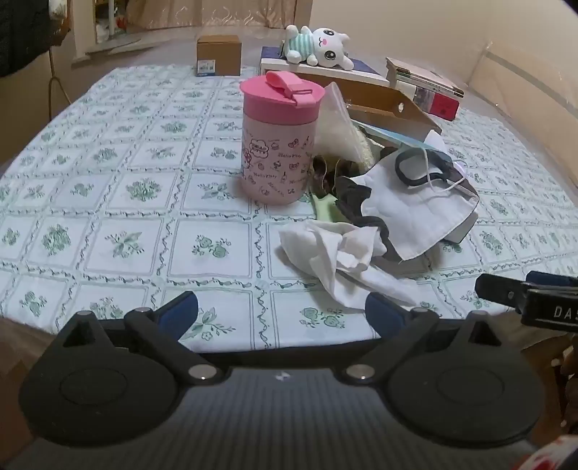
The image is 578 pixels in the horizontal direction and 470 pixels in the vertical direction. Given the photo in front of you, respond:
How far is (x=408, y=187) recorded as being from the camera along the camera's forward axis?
0.260 metres

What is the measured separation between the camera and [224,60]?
2.012 ft

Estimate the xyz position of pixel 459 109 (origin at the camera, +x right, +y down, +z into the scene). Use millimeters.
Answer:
(693, -470, 808)

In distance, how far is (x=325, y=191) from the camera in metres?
0.326

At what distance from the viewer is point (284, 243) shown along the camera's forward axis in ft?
0.848

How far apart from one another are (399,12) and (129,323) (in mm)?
1797

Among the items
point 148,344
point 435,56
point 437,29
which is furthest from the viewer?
point 435,56

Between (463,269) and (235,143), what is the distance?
1.229 ft

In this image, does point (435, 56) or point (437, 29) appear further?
point (435, 56)

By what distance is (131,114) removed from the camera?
1.468 ft

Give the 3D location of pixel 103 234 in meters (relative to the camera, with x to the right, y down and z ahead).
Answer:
(-0.203, 0.005, 0.259)

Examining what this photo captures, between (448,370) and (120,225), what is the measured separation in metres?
0.317

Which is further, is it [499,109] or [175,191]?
[499,109]

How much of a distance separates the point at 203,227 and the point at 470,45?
2.043m

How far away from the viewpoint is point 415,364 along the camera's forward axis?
0.058m

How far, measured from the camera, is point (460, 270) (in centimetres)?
28.4

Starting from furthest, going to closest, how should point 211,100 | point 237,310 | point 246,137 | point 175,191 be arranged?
point 211,100 > point 175,191 > point 246,137 > point 237,310

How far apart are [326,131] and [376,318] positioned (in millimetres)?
235

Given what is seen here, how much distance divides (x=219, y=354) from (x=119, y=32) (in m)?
2.154

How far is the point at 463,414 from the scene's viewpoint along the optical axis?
1.46 inches

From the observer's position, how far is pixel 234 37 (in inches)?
25.63

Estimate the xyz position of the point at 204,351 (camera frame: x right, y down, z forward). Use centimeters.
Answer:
(-6.3, 9.9, 19.8)

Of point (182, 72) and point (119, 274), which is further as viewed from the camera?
point (182, 72)
